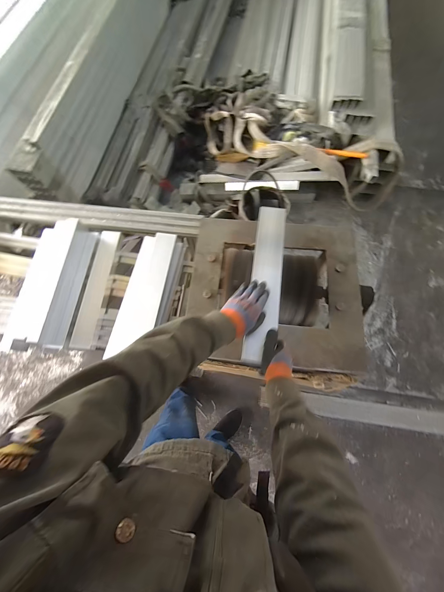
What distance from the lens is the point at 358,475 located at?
1.28 m

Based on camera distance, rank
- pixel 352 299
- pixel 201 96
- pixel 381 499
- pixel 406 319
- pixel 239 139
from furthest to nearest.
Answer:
1. pixel 201 96
2. pixel 239 139
3. pixel 406 319
4. pixel 381 499
5. pixel 352 299

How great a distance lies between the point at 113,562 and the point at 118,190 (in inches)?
72.75

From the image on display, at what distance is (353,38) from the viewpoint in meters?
1.45

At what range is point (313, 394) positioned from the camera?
4.424ft

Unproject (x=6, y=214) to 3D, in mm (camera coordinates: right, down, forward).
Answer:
(-1050, -399, 1167)

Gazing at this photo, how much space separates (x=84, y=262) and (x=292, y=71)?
230.7cm

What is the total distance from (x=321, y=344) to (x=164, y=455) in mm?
501

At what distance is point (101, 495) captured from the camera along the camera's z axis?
7.99 inches

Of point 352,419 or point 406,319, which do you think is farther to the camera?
point 406,319

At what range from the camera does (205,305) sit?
0.76 meters

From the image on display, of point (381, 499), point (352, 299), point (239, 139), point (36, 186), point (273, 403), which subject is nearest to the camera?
point (273, 403)

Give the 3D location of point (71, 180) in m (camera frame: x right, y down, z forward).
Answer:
(-0.997, -0.764, 1.581)

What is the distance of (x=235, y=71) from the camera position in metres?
2.06

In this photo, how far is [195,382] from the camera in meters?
1.45

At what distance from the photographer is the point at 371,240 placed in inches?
65.03

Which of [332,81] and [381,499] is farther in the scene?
[332,81]

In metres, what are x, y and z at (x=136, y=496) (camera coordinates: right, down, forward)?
(-0.088, 0.206, 0.245)

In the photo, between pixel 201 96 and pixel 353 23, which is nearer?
pixel 353 23

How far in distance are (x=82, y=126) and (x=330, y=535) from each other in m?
2.20

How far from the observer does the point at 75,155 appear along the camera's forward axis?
5.160 ft

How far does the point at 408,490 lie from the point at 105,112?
303.5 cm

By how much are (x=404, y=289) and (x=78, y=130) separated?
2373mm
